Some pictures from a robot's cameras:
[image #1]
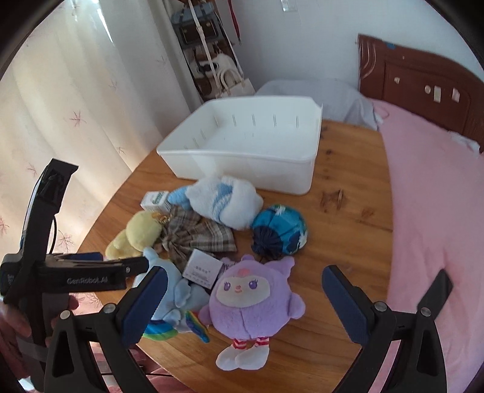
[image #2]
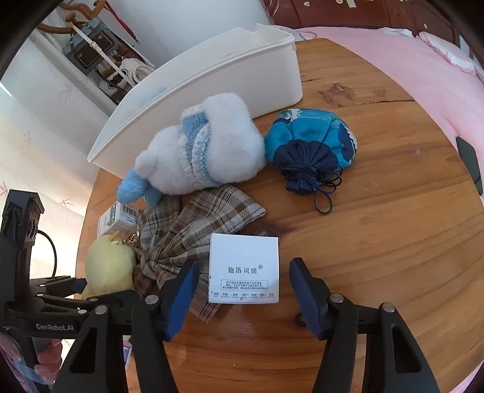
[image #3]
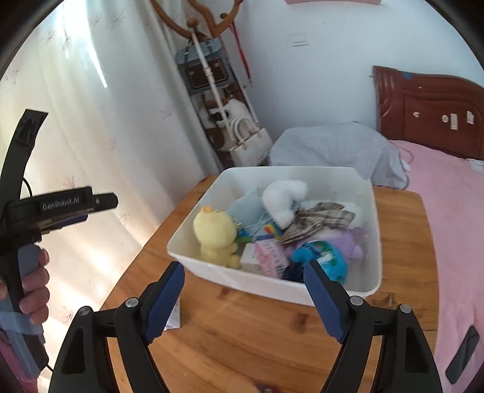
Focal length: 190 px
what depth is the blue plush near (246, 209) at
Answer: 33.9 centimeters
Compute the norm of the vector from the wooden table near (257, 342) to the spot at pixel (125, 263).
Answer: 45.6 centimeters
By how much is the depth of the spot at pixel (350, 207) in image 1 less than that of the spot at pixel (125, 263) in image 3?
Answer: 19.6 centimeters
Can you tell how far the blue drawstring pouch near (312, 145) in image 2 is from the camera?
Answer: 12.3 centimeters
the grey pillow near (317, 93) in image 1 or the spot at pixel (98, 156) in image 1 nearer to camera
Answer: the spot at pixel (98, 156) in image 1
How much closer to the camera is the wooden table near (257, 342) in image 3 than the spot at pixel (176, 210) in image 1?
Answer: 11.6 centimeters
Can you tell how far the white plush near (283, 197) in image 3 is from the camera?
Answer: 28.0 centimeters
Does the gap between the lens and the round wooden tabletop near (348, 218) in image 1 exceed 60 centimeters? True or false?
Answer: false
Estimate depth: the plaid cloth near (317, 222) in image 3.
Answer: 24.8 centimeters
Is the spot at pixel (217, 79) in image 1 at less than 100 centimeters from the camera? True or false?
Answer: true
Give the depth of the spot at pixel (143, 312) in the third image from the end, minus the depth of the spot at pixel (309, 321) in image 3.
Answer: -14.7 centimeters
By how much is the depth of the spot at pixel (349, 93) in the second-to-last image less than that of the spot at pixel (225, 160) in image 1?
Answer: 12.2 centimeters
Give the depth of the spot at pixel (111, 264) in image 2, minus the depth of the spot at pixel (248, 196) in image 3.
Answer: -23.8 centimeters
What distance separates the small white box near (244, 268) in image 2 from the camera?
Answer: 9.9 centimeters
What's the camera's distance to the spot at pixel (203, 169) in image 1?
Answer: 34.0 centimeters
